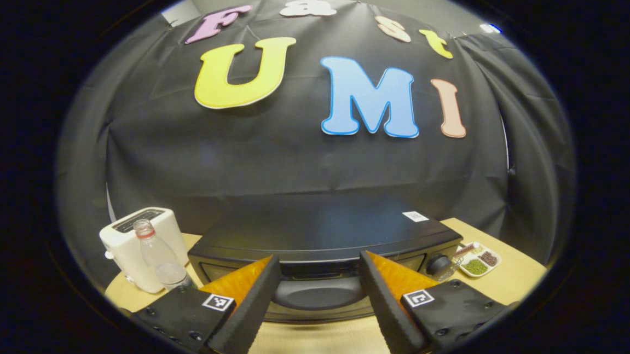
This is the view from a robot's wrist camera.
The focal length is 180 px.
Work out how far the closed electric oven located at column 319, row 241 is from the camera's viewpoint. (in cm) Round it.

About 20 centimetres.

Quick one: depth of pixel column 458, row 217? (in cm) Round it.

About 63 centimetres.

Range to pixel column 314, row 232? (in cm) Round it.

About 22 centimetres.

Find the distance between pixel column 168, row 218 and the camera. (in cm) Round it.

About 32 centimetres.

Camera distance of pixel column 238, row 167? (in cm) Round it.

About 49 centimetres.

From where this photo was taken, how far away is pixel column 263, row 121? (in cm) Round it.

About 47 centimetres.

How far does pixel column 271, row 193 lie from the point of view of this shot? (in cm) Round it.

About 51 centimetres.

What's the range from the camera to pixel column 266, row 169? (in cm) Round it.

About 50 centimetres.

